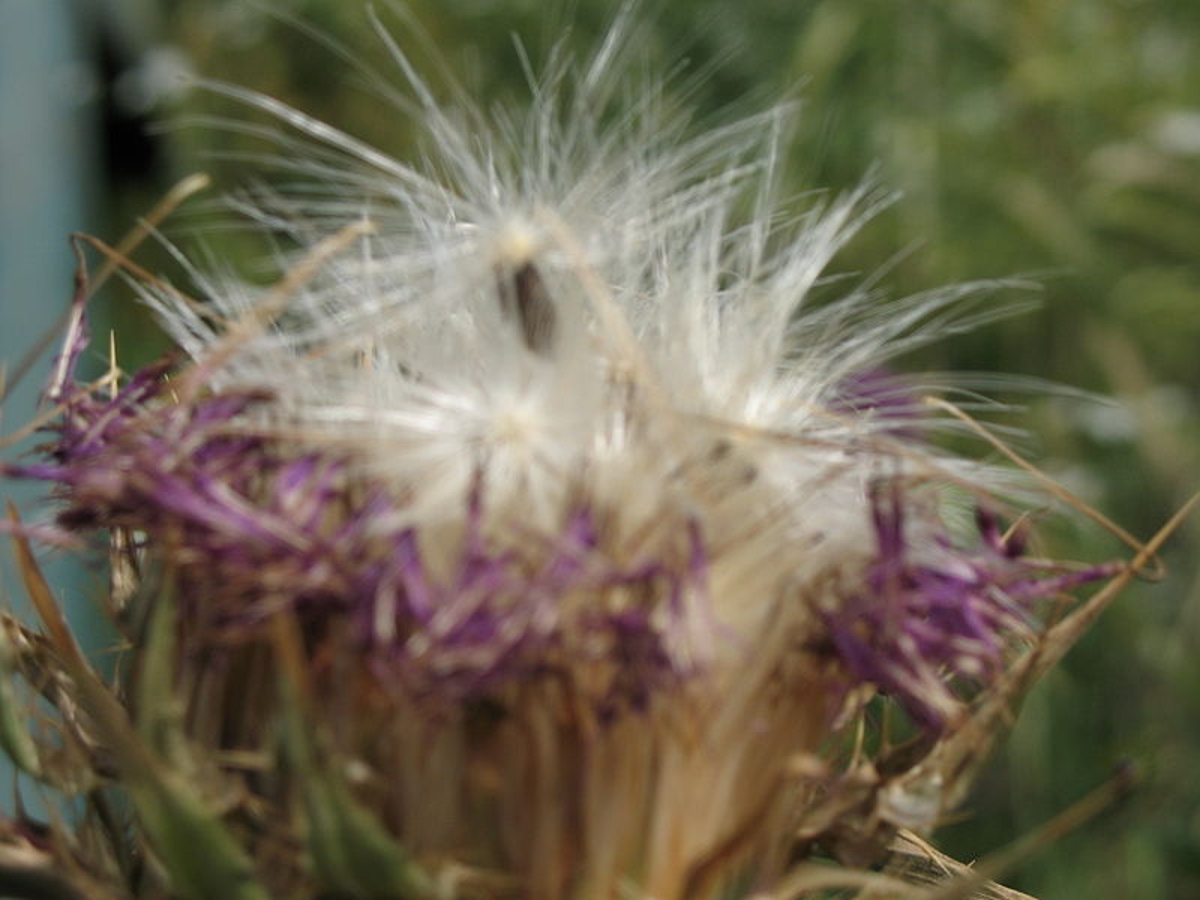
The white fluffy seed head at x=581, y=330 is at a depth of 0.117 metres.
